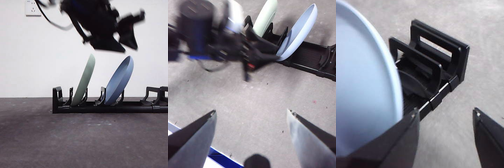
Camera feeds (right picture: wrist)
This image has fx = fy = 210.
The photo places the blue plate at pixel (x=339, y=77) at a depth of 23.6 centimeters.
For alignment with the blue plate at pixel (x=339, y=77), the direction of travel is left.
